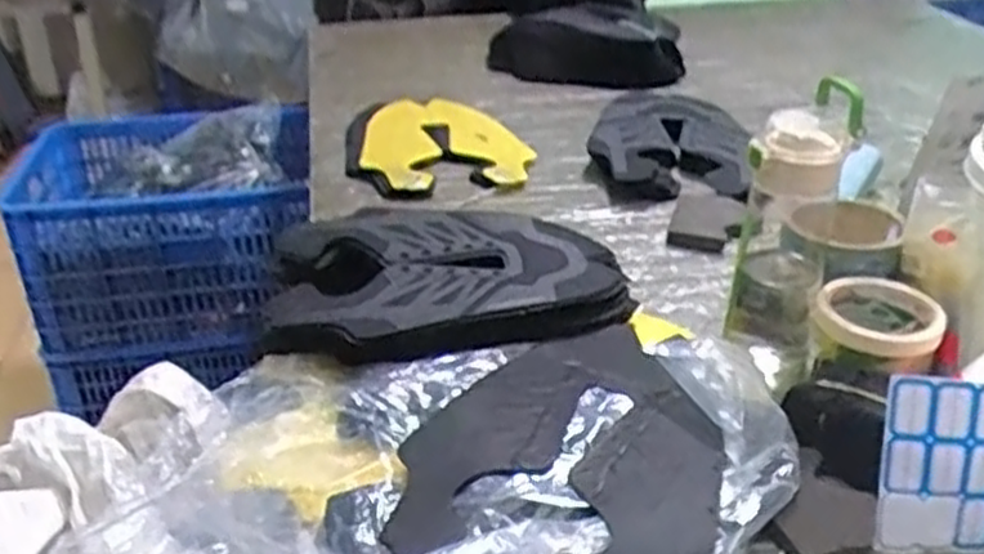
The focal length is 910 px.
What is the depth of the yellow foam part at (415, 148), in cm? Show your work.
Edge pixels: (356, 161), (537, 155)
True size ≈ 24.0 cm
Size in the image = √((537 − 356)² + (161 − 155)²) = 181 px
Distance from the camera = focal length × true size ÷ size in the image = 910 × 24.0 ÷ 181 = 120.7 cm
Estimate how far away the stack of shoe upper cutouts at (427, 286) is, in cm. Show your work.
Edge pixels: (266, 305), (636, 305)
True size ≈ 33.6 cm
Size in the image = 636 − 266 = 370 px
Distance from the camera = focal length × true size ÷ size in the image = 910 × 33.6 ÷ 370 = 82.6 cm
